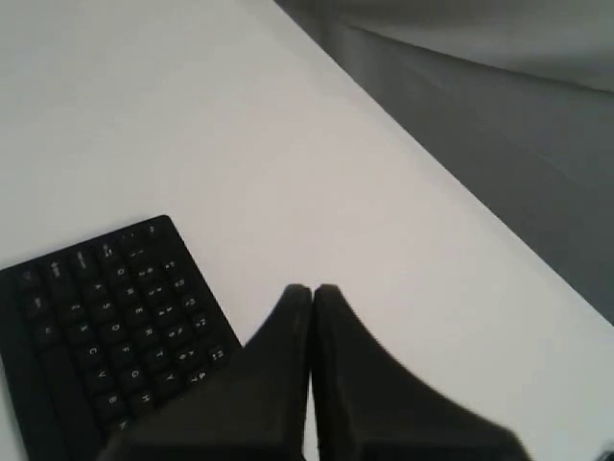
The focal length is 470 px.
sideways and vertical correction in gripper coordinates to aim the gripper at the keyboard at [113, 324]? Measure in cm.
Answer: Left by 13.9 centimetres, down by 12.2 centimetres.
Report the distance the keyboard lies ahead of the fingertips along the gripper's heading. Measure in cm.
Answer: 19.5 centimetres.
